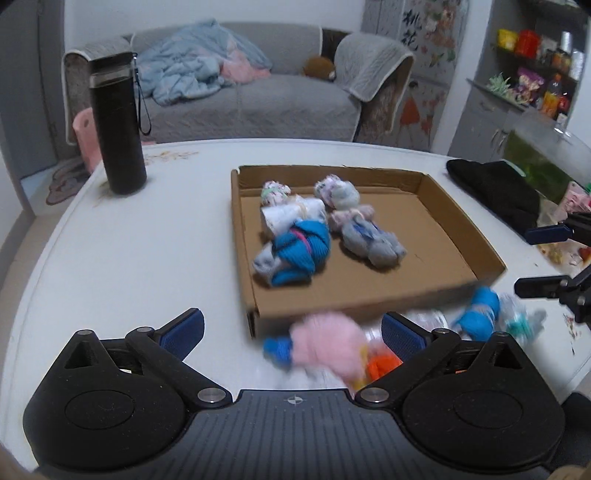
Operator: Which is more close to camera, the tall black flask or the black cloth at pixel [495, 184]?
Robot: Comparing the tall black flask with the black cloth at pixel [495, 184], the nearer to the camera is the tall black flask.
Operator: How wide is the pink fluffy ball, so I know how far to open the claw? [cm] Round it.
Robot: The physical width of the pink fluffy ball comes out to 5 centimetres.
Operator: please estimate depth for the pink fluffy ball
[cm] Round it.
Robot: The distance from the camera to the pink fluffy ball is 20 centimetres.
